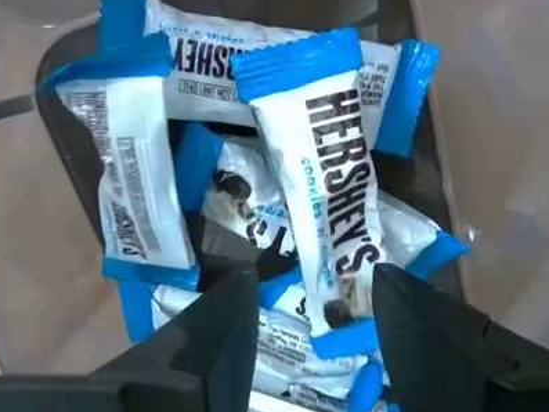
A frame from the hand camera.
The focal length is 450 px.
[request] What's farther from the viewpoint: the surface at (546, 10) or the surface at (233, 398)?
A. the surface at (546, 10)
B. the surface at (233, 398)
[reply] A. the surface at (546, 10)
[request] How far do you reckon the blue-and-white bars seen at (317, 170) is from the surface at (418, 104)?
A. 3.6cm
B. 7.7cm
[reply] A. 3.6cm
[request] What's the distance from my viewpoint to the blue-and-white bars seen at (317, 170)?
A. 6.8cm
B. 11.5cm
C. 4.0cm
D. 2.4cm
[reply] B. 11.5cm
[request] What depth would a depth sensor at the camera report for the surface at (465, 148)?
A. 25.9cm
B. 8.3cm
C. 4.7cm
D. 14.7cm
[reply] D. 14.7cm
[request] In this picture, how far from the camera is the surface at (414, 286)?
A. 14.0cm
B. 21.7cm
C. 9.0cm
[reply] C. 9.0cm
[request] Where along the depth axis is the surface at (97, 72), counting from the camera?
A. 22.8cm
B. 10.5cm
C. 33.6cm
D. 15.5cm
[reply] B. 10.5cm
